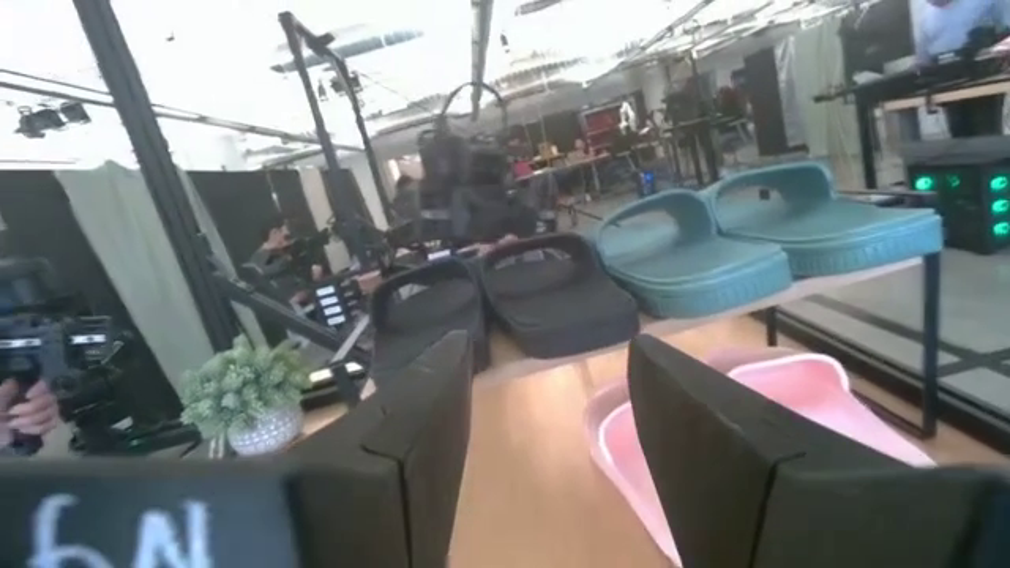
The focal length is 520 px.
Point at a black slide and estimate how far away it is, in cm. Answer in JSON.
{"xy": [562, 308], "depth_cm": 34.7}
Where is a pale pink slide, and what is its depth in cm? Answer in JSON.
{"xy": [800, 379], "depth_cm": 42.6}
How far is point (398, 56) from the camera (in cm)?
367.7
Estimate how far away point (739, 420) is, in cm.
7.1
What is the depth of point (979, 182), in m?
2.805
